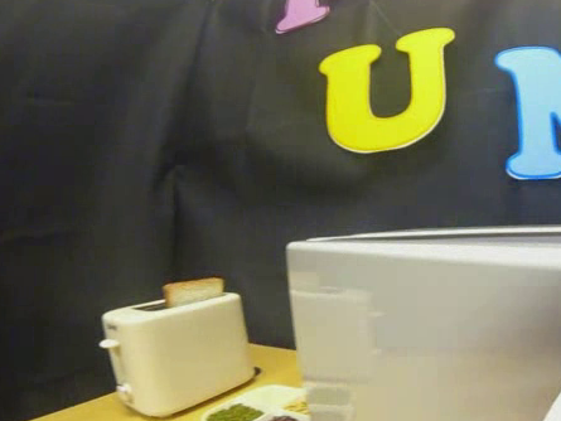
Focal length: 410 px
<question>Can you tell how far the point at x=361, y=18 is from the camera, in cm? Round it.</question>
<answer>Its depth is about 89 centimetres.</answer>
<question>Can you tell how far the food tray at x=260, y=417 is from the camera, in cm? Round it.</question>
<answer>Its depth is about 46 centimetres.</answer>
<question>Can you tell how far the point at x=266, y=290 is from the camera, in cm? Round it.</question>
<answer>Its depth is about 91 centimetres.</answer>
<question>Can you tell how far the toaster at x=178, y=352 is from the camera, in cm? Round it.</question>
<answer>Its depth is about 54 centimetres.</answer>
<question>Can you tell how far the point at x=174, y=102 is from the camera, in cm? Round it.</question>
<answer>Its depth is about 112 centimetres.</answer>
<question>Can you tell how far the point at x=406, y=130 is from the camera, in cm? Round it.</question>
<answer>Its depth is about 76 centimetres.</answer>
